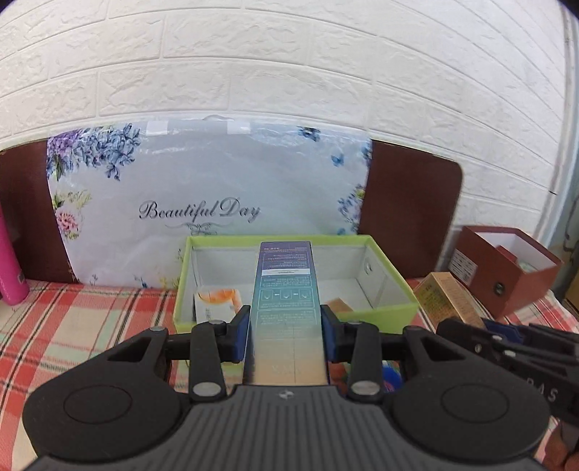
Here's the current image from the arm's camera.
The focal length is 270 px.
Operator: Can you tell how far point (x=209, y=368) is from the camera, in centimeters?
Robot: Approx. 6.9 centimeters
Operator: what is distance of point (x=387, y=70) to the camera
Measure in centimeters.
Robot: Approx. 31.8 centimeters
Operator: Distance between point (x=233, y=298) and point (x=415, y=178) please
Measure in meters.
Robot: Approx. 0.337 meters
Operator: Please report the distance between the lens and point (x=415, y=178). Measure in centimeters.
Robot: Approx. 39.1 centimeters
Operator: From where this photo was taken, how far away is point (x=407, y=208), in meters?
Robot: Approx. 0.414 meters
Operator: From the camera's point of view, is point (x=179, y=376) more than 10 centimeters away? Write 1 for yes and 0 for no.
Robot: 1
